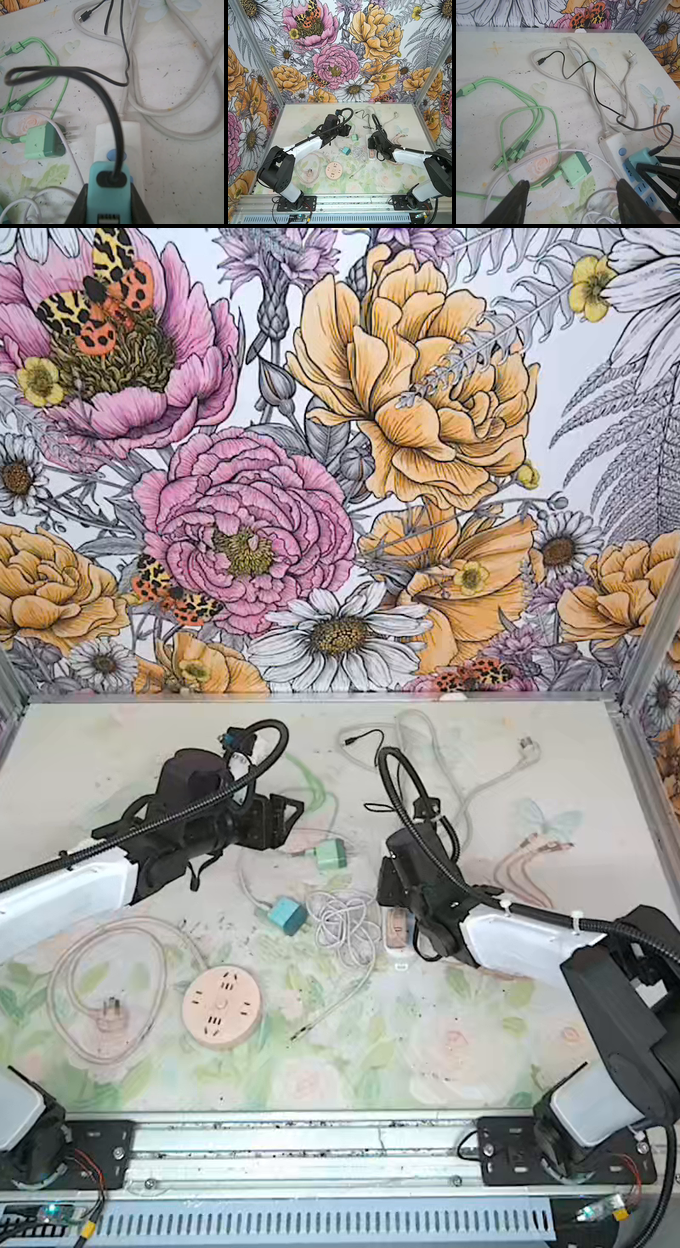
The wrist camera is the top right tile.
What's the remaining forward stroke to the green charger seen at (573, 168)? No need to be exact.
10 cm
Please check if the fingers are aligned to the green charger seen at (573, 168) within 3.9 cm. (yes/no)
No
